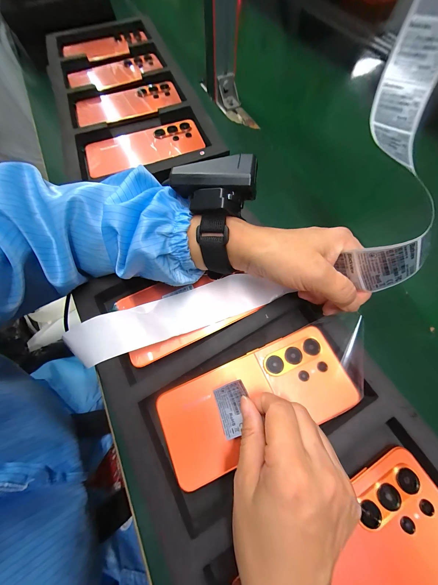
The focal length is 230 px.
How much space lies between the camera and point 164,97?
389 millimetres

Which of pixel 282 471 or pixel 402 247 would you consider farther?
pixel 402 247

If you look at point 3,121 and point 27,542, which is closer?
point 27,542

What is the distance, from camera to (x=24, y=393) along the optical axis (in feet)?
0.712

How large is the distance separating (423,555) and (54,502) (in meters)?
0.286

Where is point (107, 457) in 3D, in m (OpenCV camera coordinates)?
(-0.150, 0.223, 0.306)

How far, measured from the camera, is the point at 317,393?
0.205 metres

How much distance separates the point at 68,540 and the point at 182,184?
0.298 m

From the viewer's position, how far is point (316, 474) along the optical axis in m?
0.129

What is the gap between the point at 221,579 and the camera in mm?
162

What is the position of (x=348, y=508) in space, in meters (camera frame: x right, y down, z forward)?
(0.075, 0.125, 0.131)

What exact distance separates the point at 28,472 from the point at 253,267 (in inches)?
9.03

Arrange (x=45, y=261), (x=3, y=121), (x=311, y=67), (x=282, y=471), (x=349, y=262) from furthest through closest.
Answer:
(x=311, y=67)
(x=3, y=121)
(x=45, y=261)
(x=349, y=262)
(x=282, y=471)

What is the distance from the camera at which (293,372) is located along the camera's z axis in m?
0.211

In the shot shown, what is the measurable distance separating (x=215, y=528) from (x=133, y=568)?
21.1 centimetres

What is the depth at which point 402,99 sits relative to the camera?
20.7cm

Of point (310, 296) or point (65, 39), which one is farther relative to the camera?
point (65, 39)

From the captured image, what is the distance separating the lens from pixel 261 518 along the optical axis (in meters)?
0.126

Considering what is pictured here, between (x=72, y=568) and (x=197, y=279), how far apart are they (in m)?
0.248

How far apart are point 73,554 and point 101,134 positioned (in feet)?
1.565

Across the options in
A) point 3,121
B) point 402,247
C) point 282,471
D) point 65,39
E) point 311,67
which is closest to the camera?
point 282,471

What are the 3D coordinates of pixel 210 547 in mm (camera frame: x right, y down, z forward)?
(-6, 178, 159)

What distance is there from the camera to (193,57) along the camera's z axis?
59.4 centimetres
